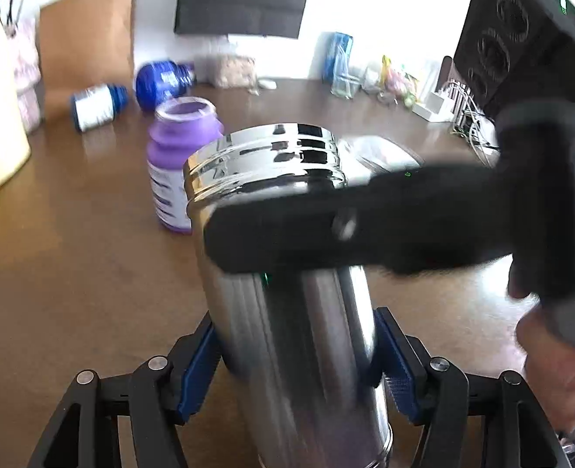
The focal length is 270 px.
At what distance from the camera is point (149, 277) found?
7.93 inches

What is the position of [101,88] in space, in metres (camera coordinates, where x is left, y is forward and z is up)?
(0.294, 0.301, 0.229)

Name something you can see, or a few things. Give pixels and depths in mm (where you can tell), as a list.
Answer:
- wooden table [60, 291]
- stainless steel cup [300, 312]: 82 mm

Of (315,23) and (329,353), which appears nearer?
(329,353)

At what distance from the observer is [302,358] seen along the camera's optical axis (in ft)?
0.263

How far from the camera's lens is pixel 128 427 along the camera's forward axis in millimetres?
114

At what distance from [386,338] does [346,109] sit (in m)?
0.568

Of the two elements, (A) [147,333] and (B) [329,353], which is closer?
(B) [329,353]

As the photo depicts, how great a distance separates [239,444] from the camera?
0.129 metres

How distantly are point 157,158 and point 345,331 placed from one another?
170 mm

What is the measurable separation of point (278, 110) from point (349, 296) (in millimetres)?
455

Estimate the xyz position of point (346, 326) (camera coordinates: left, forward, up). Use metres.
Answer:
(-0.019, 0.084, -0.031)

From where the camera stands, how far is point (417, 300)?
228 mm

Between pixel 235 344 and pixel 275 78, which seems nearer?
pixel 235 344

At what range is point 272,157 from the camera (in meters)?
0.084

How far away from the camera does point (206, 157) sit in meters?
0.088

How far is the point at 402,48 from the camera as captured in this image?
706 millimetres

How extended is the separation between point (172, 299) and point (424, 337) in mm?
214
